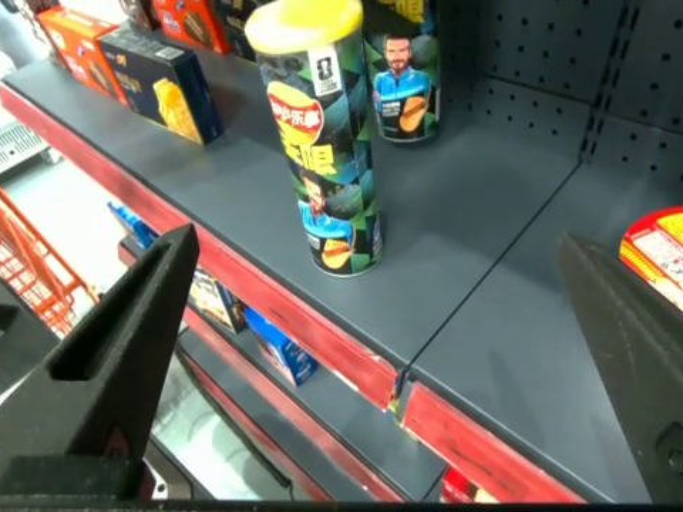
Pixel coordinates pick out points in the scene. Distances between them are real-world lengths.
Based on this photo, what's the distance between pixel (660,134) and pixel (582,480)? Reply in plain English.
Answer:
Just about 12.6 inches.
Work out how far pixel (602,164) is from the camera's viewpoint. Reply in plain English.
Answer:
It's about 17.8 inches away.
What's the distance from my viewpoint to pixel (625,480)? Reply in plain English.
Answer:
Around 10.7 inches.
